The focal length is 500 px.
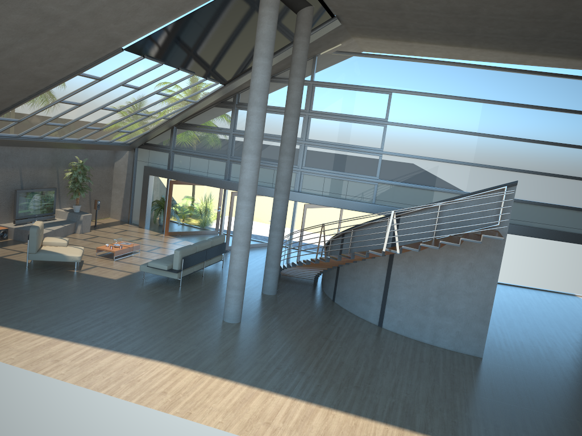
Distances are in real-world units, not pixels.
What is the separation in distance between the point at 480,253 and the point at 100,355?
7.28 meters

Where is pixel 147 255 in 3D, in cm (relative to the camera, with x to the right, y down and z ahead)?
(-421, 109, 1480)

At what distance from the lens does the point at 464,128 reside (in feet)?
48.9

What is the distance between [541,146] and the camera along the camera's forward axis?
1471 centimetres

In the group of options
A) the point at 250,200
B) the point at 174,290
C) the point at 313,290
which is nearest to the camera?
the point at 250,200

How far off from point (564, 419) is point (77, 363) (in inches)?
306

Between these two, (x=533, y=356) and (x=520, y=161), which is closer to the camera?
(x=533, y=356)

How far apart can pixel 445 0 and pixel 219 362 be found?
8.50 metres

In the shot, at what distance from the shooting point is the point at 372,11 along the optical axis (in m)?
12.0

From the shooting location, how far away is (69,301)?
1033 centimetres

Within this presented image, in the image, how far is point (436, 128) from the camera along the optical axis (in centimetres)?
1498

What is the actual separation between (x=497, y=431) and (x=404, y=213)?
15.2 ft

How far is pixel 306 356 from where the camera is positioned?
918 cm

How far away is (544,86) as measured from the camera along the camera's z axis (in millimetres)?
14532

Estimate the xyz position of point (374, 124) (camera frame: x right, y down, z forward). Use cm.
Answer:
(255, -285, 1534)

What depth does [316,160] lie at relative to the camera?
1594 centimetres

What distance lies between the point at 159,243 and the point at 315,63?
7585mm

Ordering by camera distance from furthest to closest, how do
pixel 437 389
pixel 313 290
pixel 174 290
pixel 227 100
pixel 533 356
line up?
pixel 227 100, pixel 313 290, pixel 174 290, pixel 533 356, pixel 437 389

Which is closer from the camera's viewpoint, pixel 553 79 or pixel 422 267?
pixel 422 267

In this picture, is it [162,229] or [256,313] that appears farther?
[162,229]

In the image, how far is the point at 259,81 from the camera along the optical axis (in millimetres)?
9618

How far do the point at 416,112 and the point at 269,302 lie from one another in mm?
7405

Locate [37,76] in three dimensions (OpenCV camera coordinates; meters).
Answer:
(-5.20, -2.90, 10.32)
